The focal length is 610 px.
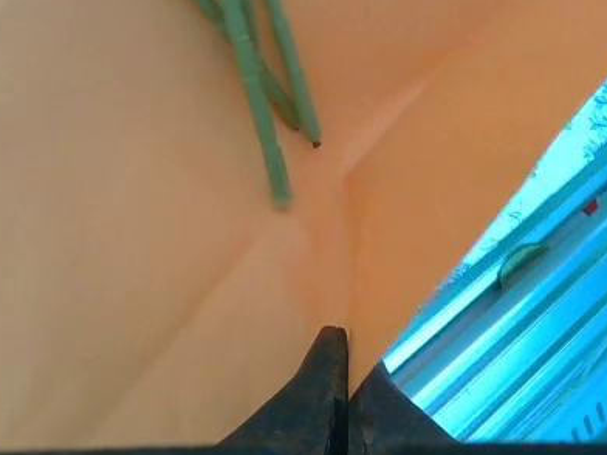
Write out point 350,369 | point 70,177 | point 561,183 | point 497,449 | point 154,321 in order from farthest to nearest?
point 561,183 → point 154,321 → point 70,177 → point 350,369 → point 497,449

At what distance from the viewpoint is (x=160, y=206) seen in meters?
0.185

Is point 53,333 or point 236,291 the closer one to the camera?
point 53,333

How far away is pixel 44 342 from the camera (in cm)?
17.8

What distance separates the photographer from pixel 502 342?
28.1 centimetres

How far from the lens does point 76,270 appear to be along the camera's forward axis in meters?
0.178

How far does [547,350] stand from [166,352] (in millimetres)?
197

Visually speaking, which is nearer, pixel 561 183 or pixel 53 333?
pixel 53 333

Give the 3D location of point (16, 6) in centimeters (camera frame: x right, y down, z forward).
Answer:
(-7.0, -5.4, 15.6)

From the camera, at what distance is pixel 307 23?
0.629 ft

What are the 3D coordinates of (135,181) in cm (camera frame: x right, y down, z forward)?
(-4.8, -1.3, 17.9)

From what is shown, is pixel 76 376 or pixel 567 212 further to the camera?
pixel 567 212

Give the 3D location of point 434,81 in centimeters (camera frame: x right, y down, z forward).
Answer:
(4.7, -5.3, 22.0)

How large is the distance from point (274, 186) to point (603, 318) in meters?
0.213

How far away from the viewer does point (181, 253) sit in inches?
7.55

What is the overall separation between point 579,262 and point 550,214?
0.036m

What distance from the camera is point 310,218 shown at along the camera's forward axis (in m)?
0.209

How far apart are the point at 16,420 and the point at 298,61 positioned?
0.136 m

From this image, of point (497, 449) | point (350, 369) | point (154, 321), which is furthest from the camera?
point (154, 321)

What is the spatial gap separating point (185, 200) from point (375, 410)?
4.46 inches

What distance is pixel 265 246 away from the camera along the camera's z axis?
0.204 metres

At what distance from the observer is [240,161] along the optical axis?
0.632 ft
